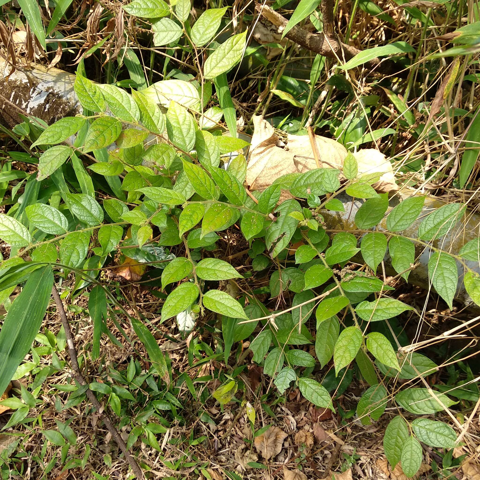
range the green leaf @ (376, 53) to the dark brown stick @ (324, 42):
10.3 centimeters.
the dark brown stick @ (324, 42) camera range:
88.6 centimeters.
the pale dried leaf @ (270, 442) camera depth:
93.3 centimeters.
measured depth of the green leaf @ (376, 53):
84.3 centimeters.
